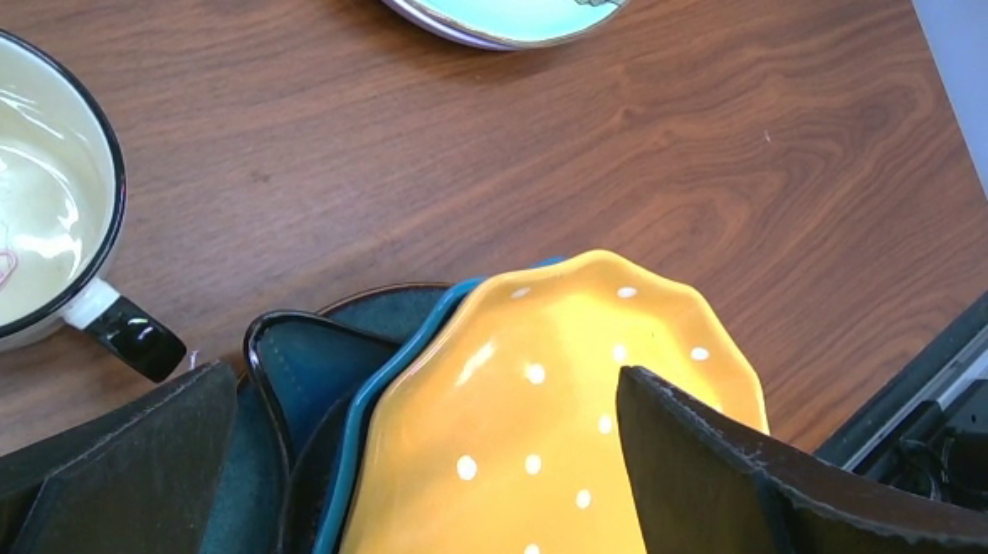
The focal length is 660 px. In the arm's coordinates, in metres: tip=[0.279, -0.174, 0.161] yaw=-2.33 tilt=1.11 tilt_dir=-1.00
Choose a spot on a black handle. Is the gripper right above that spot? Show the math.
Black handle: pixel (123, 328)
Spot straight below the gripper: (313, 391)
Gap right in the picture ≈ -0.063 m
Gap up in the picture ≈ 0.016 m
Picture right, in the arm's axes = (cos(yaw), sin(yaw)) = (cos(-2.33), sin(-2.33)) = (-0.688, -0.725)
Picture up, in the arm's axes = (-sin(yaw), cos(yaw)) = (0.725, -0.688)
Move = gap right · picture right + gap up · picture up = -0.063 · (-0.688, -0.725) + 0.016 · (0.725, -0.688) = (0.055, 0.035) m
New position = tip + move = (0.279, -0.174) + (0.055, 0.035) = (0.334, -0.139) m
Distance to move = √(0.055² + 0.035²) = 0.065 m
Lined up (within 0.02 m)? 0.065 ≥ 0.02, so no
